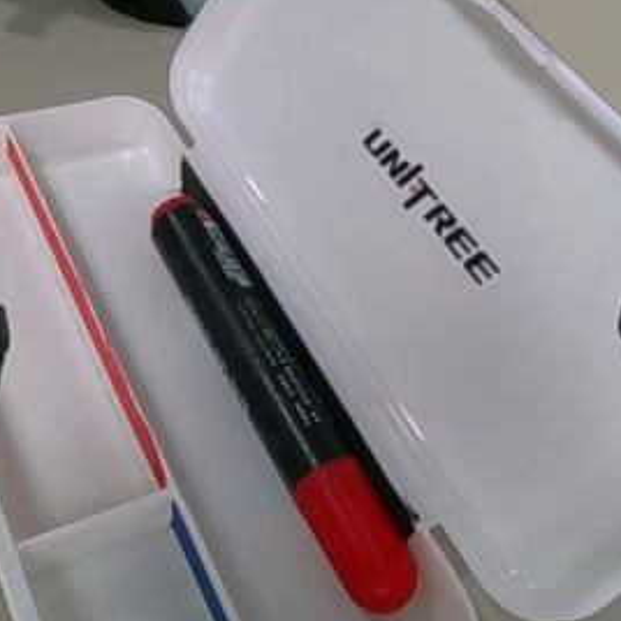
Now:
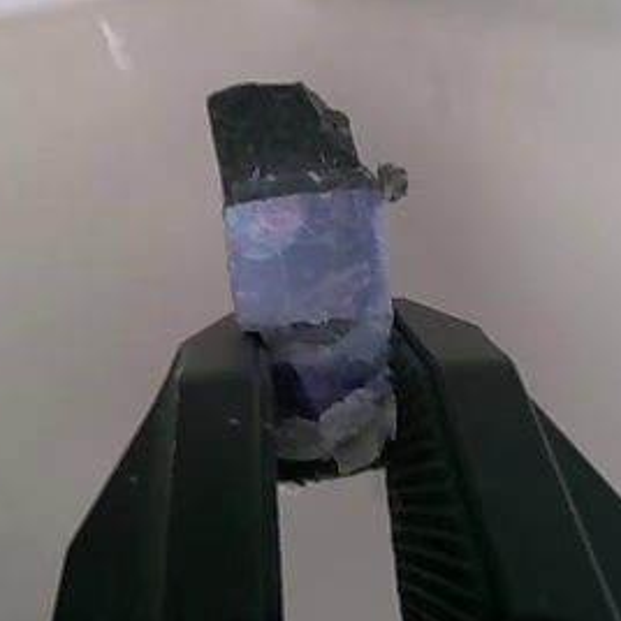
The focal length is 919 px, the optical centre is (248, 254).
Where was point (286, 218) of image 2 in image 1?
out of view
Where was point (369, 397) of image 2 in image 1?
out of view
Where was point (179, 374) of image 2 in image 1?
out of view
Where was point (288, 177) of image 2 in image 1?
out of view
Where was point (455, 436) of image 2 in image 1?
on the gripper
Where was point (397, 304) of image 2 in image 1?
out of view
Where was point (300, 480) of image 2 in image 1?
out of view
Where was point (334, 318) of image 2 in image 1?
out of view
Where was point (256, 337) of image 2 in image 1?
out of view
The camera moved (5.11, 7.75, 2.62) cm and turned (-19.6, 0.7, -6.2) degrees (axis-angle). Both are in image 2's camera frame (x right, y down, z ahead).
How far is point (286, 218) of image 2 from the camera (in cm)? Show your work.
Same point in image 1: out of view, so can't triangulate
Depth ≈ 8.5 cm
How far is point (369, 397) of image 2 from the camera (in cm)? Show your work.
Same point in image 1: out of view, so can't triangulate
Depth ≈ 8.4 cm
